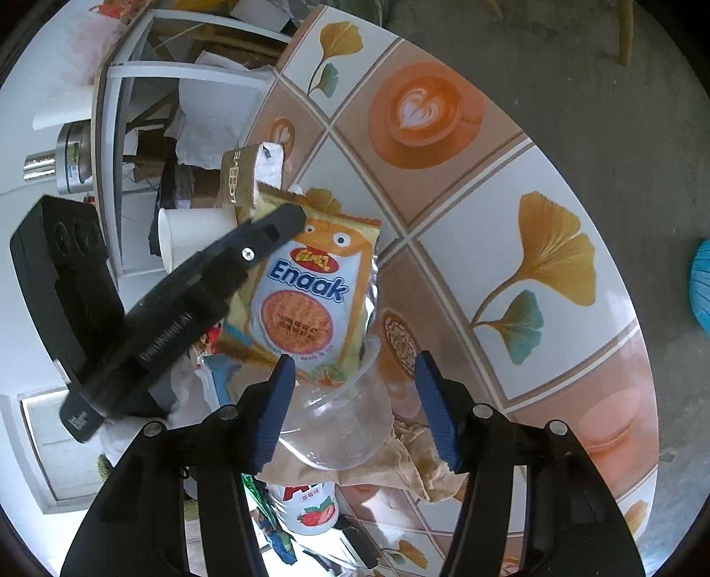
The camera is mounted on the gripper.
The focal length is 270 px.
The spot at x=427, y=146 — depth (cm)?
11.5 centimeters.
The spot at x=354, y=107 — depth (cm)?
14.0 centimeters.
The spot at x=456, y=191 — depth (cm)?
11.1 centimeters.
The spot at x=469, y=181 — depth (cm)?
10.6 centimeters.
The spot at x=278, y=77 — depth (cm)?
18.1 centimeters.
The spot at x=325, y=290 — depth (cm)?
14.2 centimeters.
